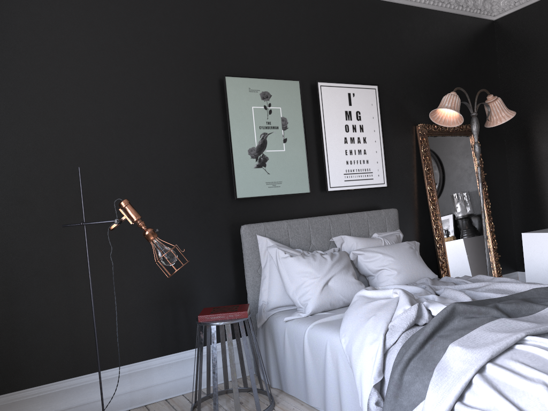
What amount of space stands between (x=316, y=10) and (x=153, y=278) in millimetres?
2981

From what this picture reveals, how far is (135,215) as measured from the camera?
2978 millimetres

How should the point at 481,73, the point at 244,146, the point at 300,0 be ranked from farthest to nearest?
the point at 481,73 > the point at 300,0 > the point at 244,146

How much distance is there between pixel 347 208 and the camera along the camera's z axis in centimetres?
473

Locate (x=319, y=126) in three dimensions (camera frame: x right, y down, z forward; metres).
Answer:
(0.44, -0.86, 4.61)

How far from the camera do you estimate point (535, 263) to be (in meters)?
5.14

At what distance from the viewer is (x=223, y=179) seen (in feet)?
13.4

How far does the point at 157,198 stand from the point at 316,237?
146 cm

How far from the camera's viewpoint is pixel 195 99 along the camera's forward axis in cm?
399

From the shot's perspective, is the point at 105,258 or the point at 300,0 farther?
the point at 300,0

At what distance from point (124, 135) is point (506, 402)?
3.08 m

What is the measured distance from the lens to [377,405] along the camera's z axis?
2.34 metres

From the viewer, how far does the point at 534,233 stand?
512 centimetres

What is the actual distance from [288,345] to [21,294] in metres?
1.92

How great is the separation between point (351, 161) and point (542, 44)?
2870mm

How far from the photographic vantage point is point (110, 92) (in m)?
3.65

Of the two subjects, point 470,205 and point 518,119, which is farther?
point 518,119

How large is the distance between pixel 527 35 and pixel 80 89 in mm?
5089

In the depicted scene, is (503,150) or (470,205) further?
(503,150)

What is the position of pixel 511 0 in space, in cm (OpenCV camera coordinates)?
(287, -259, 573)

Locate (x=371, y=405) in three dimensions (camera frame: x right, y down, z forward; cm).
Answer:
(48, 94, 234)

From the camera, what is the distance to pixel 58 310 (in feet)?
11.2

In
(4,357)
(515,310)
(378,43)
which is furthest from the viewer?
(378,43)
